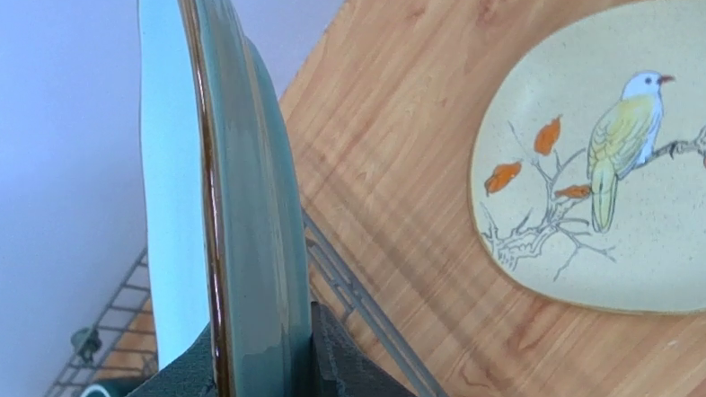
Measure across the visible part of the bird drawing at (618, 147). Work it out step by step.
Actual size ~ 8.9 cm
Edge pixels: (591, 203), (657, 72)
Apparent size = sqrt((657 - 591)**2 + (203 - 72)**2) = 147 px
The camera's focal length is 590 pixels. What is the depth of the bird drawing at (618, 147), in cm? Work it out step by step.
Depth = focal length * actual size / apparent size = 590 * 8.9 / 147 = 35.7 cm
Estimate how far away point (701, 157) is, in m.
0.335
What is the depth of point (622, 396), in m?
0.346
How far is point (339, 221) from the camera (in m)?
0.519
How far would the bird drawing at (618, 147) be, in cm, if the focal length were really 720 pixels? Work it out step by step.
Depth = focal length * actual size / apparent size = 720 * 8.9 / 147 = 43.6 cm
